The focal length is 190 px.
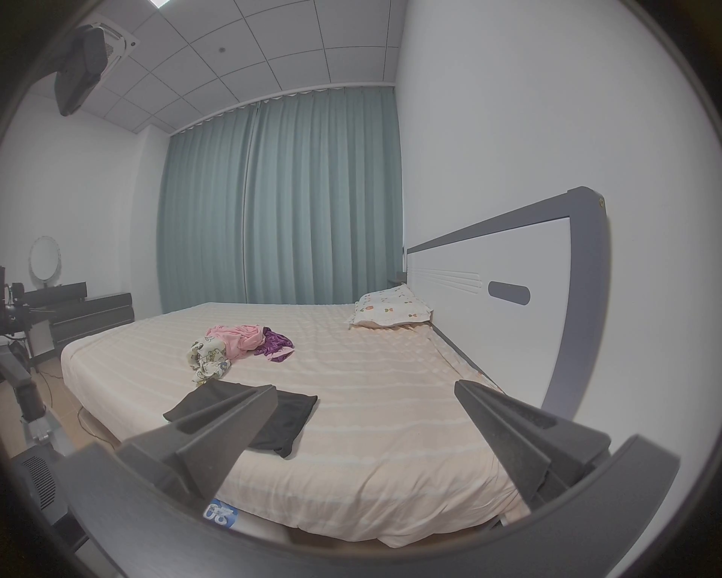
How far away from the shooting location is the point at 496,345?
0.424 metres

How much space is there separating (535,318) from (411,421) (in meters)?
0.328

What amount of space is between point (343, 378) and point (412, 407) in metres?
0.223

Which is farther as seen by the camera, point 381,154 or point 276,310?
point 381,154

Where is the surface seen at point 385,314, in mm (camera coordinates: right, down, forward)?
(130, 127, 1006)

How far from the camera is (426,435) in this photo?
316mm

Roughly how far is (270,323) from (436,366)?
944mm

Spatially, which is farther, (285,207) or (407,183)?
(285,207)

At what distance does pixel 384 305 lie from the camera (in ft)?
3.489

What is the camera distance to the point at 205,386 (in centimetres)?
41.0

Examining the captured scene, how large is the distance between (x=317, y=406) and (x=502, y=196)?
68.8 cm

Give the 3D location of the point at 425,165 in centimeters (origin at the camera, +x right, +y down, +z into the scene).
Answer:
(39.1, -74.2, 100.9)

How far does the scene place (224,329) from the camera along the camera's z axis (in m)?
0.669

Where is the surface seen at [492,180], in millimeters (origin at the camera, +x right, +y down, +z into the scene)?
(357, -293, 421)

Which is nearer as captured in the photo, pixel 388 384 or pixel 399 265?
pixel 388 384

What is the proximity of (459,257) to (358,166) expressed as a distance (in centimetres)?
167.7

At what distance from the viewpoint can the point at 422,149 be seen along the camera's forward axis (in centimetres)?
103.8

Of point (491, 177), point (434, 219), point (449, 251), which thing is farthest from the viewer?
point (434, 219)

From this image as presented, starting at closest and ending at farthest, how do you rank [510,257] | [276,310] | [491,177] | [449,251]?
[510,257] < [491,177] < [449,251] < [276,310]

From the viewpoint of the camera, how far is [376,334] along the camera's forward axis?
904 mm

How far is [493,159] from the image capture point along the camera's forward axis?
0.398 metres

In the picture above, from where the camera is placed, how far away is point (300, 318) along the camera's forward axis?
1.204 meters

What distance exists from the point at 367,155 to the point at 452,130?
1.439m
